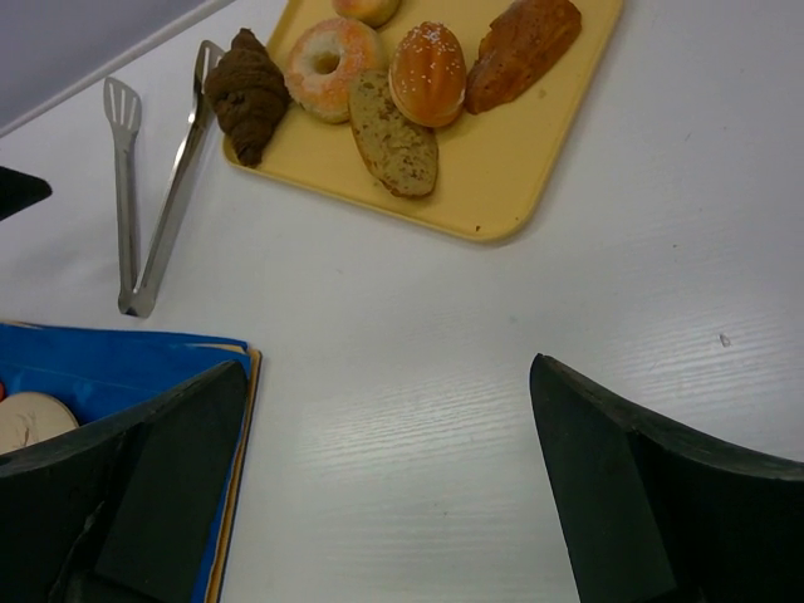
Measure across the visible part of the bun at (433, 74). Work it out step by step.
Physical size ≈ 5.3 cm
Opposite edges: (388, 74), (465, 74)
Apparent size = 465 − 388 = 77 px
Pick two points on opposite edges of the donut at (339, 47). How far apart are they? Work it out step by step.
Physical size ≈ 7.9 cm
Opposite edges: (303, 106), (363, 24)
Apparent size = √((363 − 303)² + (106 − 24)²) = 102 px
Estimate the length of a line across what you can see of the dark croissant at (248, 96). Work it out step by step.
Physical size ≈ 6.5 cm
Opposite edges: (216, 115), (283, 77)
Apparent size = √((283 − 216)² + (115 − 77)²) = 77 px
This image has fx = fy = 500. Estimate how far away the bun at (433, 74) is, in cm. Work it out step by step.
Distance = focal length × physical size / apparent size = 500 × 5.3 / 77 = 34.4 cm
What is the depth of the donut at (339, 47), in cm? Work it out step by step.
Distance = focal length × physical size / apparent size = 500 × 7.9 / 102 = 38.7 cm
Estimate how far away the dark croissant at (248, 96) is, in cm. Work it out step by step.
Distance = focal length × physical size / apparent size = 500 × 6.5 / 77 = 42.2 cm
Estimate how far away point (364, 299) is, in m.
0.361
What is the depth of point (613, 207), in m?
0.303
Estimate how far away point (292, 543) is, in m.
0.336
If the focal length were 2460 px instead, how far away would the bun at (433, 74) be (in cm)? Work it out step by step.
Distance = focal length × physical size / apparent size = 2460 × 5.3 / 77 = 169.3 cm
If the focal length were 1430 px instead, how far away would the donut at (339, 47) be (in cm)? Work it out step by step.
Distance = focal length × physical size / apparent size = 1430 × 7.9 / 102 = 110.8 cm
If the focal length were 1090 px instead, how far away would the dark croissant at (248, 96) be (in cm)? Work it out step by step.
Distance = focal length × physical size / apparent size = 1090 × 6.5 / 77 = 92.0 cm
